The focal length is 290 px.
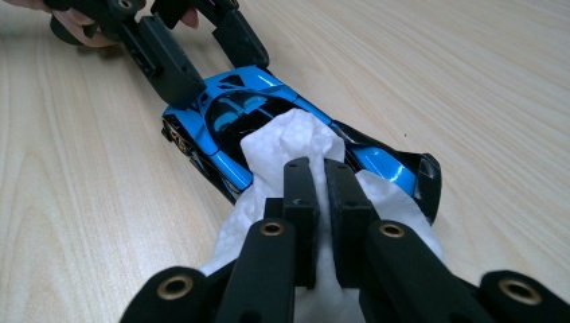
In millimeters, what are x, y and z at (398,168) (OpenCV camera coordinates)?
(43, 3, 110)

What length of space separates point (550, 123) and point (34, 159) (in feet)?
1.030

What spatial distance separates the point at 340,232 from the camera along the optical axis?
0.072 meters

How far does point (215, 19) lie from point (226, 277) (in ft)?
0.593

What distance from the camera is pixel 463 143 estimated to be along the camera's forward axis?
0.176 meters

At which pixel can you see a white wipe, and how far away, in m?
[285,144], 0.090 m

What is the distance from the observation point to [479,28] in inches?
10.53

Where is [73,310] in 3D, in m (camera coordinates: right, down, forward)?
(-0.084, 0.059, 0.115)

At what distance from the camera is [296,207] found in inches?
2.80

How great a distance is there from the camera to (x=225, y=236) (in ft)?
0.308

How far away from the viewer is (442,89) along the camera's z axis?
209 millimetres

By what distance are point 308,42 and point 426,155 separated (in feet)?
0.543

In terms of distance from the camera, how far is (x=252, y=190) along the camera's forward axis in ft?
0.339

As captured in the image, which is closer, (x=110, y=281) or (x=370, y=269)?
(x=370, y=269)

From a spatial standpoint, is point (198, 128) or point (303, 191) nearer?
point (303, 191)

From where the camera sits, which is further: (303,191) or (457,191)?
(457,191)

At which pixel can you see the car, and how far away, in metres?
(229, 112), 0.152 metres

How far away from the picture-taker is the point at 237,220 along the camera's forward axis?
0.096m

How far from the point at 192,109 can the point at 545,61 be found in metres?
0.276
